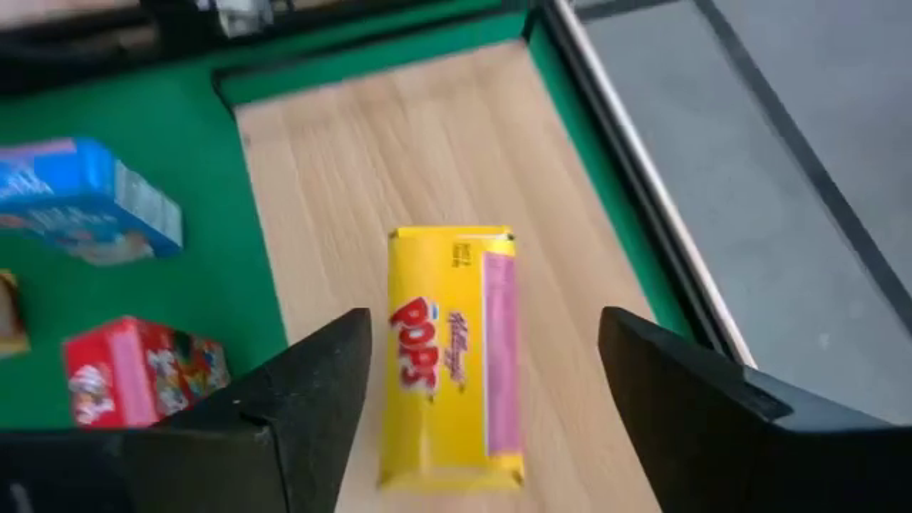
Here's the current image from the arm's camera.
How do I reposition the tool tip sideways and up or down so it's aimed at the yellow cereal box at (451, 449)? Roughly 0.01 m to the left and 0.04 m down.
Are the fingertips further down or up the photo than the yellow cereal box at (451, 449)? In the photo, the fingertips appear further up.
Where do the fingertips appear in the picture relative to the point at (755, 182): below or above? The fingertips appear below the point at (755, 182) in the picture.
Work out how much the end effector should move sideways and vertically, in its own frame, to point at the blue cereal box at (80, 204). To line the gripper up with the blue cereal box at (80, 204) in its own frame, it should move 0.26 m to the left and 0.02 m down.
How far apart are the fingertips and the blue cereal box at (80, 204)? It measures 0.33 m.
